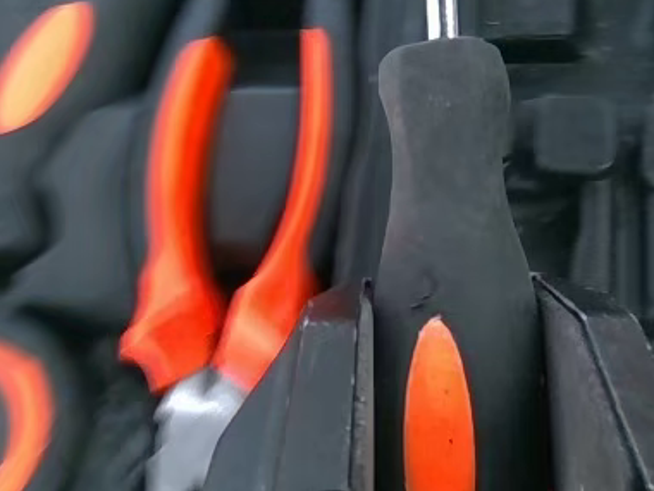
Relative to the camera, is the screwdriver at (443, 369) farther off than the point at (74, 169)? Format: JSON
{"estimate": false}
